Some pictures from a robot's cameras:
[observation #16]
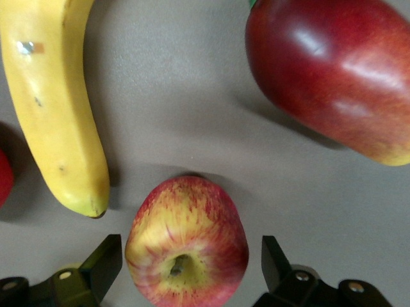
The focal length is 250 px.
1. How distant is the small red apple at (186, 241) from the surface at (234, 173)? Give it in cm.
About 7.2 centimeters, straight-line.
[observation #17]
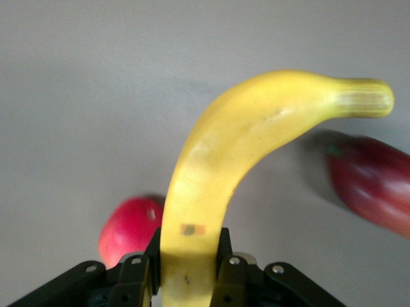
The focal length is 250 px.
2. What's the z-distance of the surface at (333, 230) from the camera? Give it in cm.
Around 24.9 centimeters.
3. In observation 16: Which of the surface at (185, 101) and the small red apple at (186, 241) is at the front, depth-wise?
the small red apple at (186, 241)
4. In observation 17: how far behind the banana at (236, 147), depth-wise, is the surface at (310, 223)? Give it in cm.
14.1 centimeters behind.
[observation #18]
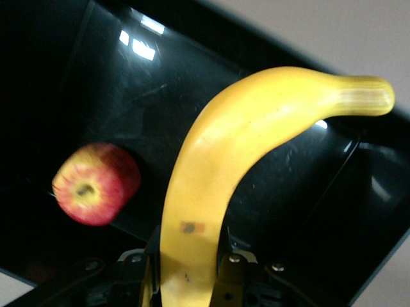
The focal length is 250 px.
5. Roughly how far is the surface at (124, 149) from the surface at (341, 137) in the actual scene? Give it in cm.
That's roughly 22.7 centimeters.
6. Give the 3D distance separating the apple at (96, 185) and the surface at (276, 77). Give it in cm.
I get 16.6 centimeters.
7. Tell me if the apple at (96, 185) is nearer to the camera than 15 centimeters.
no
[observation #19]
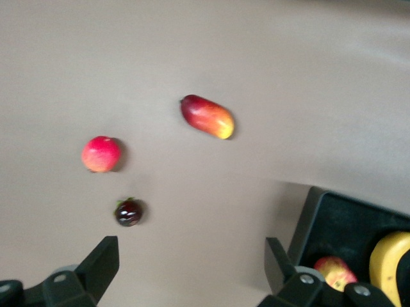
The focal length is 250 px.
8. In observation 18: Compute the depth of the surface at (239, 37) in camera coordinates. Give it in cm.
The surface at (239, 37) sits about 16.9 centimeters away.
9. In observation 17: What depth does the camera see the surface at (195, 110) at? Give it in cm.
I'd estimate 26.0 centimeters.
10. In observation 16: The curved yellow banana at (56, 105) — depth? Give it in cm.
Looks like 13.2 centimeters.
